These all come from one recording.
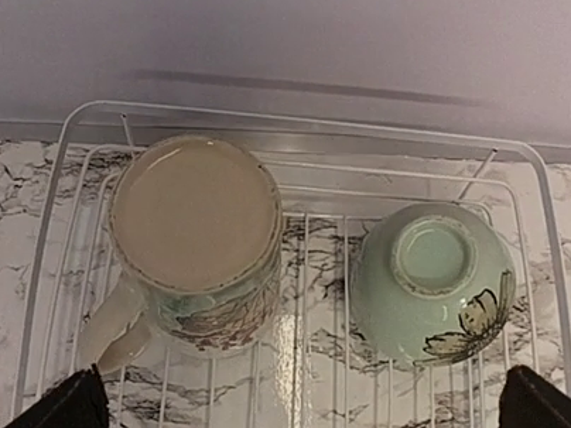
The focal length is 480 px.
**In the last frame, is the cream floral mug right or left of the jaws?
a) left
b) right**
a

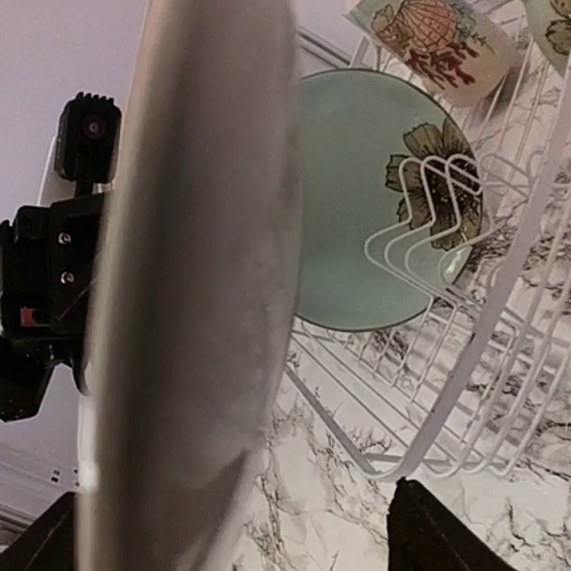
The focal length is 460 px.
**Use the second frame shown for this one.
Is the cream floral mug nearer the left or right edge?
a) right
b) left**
a

